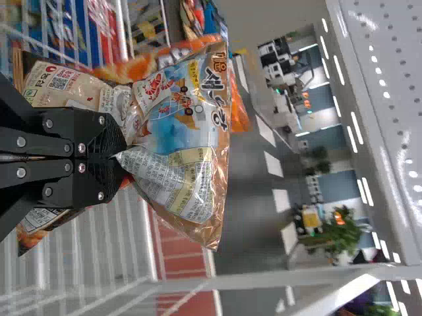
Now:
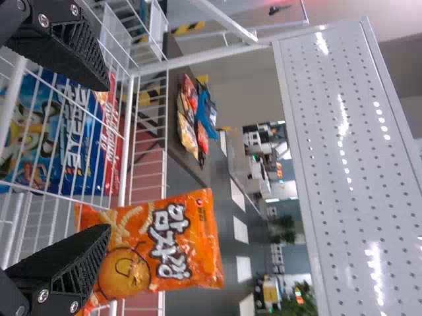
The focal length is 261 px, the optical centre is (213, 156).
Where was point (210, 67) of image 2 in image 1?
out of view
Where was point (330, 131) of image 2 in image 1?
out of view
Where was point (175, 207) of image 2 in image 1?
[180, 51]
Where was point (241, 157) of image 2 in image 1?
[264, 92]
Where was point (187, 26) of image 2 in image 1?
out of view
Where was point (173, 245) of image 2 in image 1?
hidden
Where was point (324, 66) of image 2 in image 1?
out of view
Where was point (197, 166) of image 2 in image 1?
hidden
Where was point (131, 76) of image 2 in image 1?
out of view
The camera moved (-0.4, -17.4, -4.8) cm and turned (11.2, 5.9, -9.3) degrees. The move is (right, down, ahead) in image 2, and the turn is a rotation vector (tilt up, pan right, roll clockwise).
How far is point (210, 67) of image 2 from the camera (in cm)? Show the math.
Match in image 1: out of view, so can't triangulate
Estimated depth ≈ 205.7 cm
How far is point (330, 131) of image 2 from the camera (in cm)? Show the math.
Match in image 1: out of view, so can't triangulate
Estimated depth ≈ 45.4 cm
